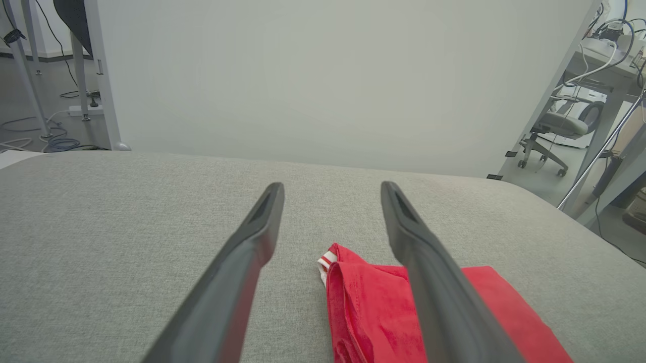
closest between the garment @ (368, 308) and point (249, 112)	The garment @ (368, 308).
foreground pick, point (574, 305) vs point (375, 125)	Point (574, 305).
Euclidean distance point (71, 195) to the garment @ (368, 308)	37.6 cm.
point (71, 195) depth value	29.6 cm.
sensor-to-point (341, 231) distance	32.2 cm.
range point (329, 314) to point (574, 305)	32.3 cm.
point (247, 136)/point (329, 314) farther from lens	Point (247, 136).
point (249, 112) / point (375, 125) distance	35.5 cm.
